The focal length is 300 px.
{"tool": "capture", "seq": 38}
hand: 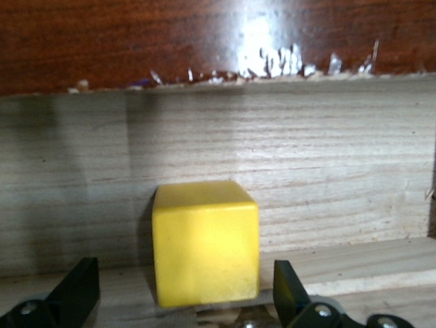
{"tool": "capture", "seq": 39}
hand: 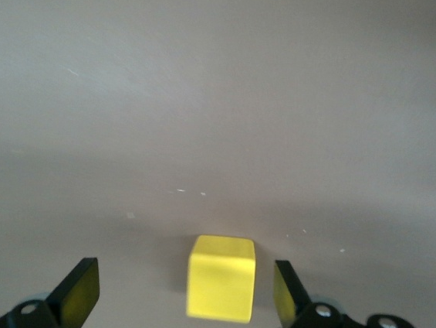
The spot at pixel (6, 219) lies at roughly 0.285 meters from the camera.
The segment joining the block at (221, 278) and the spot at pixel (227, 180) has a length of 0.082 meters.
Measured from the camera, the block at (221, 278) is 0.218 meters away.
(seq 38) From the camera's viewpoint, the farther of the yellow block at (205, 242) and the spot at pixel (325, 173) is the spot at pixel (325, 173).
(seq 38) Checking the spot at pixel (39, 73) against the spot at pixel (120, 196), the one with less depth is the spot at pixel (39, 73).
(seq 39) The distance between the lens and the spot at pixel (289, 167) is 0.256 meters.
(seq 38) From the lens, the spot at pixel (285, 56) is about 0.092 meters away.
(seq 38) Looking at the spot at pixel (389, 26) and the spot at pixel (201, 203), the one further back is the spot at pixel (201, 203).
